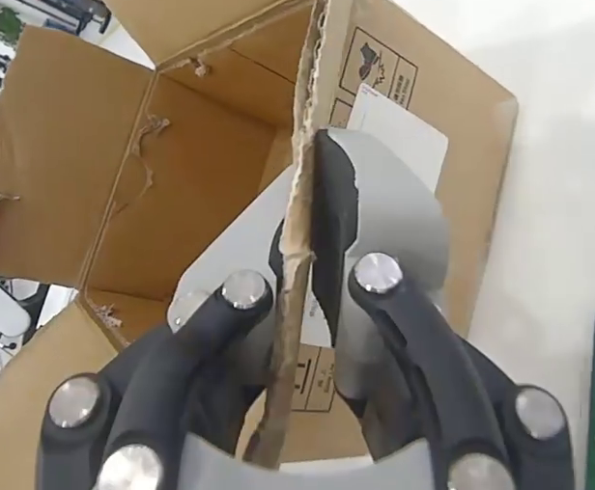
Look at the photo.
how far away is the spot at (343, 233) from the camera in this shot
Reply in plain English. Estimated at 10.3 cm.
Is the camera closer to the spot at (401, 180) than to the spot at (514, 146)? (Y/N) Y
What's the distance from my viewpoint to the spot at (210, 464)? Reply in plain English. Estimated at 6.7 cm.
